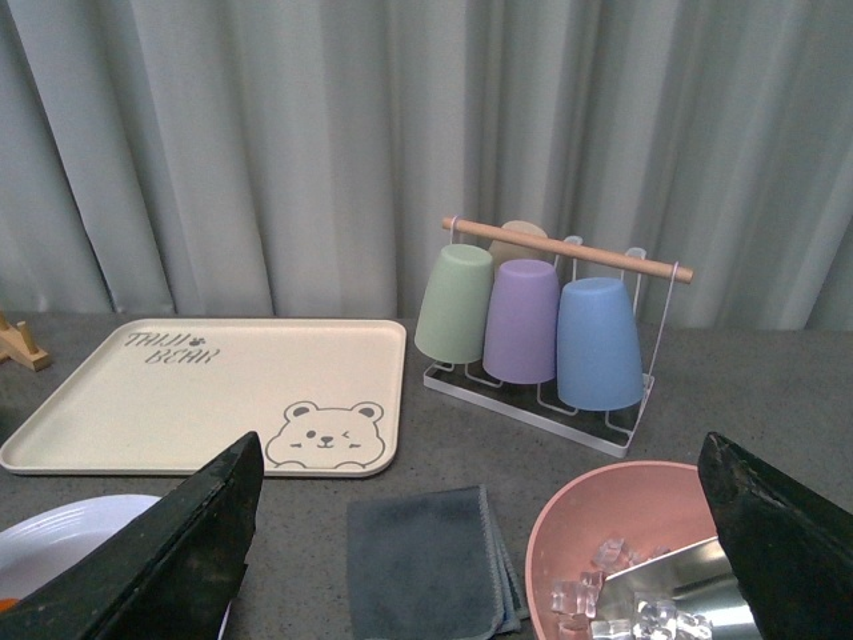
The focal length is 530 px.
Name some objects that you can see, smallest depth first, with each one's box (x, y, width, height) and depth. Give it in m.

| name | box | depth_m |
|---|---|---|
| clear ice cube | [552, 580, 37, 36] | 0.342 |
| clear ice cube | [581, 571, 24, 21] | 0.359 |
| clear ice cube | [592, 539, 40, 36] | 0.368 |
| pink bowl | [525, 461, 192, 179] | 0.380 |
| white plate | [0, 495, 159, 104] | 0.395 |
| dark gray cloth | [348, 485, 180, 155] | 0.401 |
| blue cup | [557, 277, 88, 134] | 0.465 |
| purple cup | [482, 259, 78, 125] | 0.495 |
| cup rack | [424, 217, 269, 242] | 0.528 |
| green cup | [415, 244, 78, 120] | 0.534 |
| cream bear tray | [0, 319, 405, 158] | 0.589 |
| wooden stand | [0, 311, 52, 61] | 0.635 |

